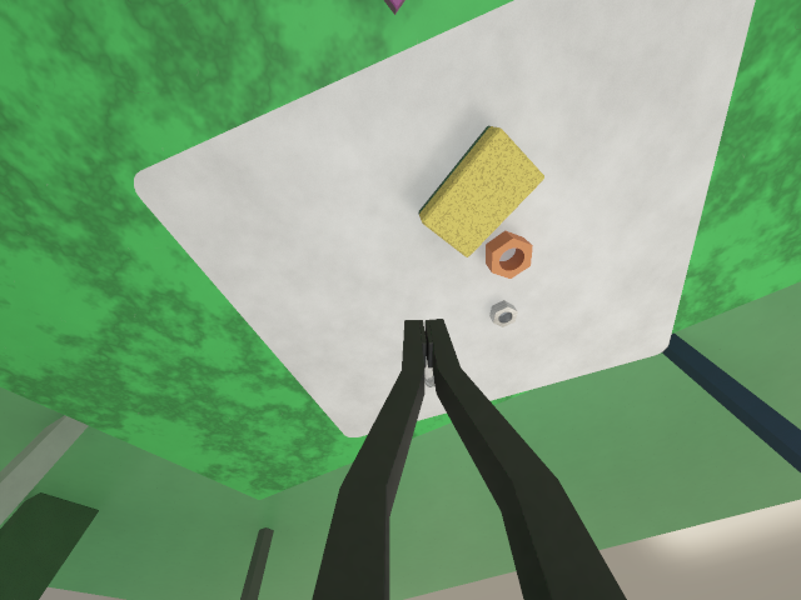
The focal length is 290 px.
Operator: side-to-side offset of the spot at pixel <363, 158> from fingertips
Robot: 0.038 metres to the left
Operator: Tell me how far into the scene the sponge at <481, 191> sits, measured from the camera.
Robot: 0.235 metres
Operator: Where's the nut at <512, 263> relative to the claw, left or right?
Robot: right
Operator: Distance the end effector must still advance to come level with the nut at <512, 263>?
Robot: 0.162 metres
Operator: In which lateral direction, left or right, does the nut at <506, 316> sit relative to the gripper?
Robot: right
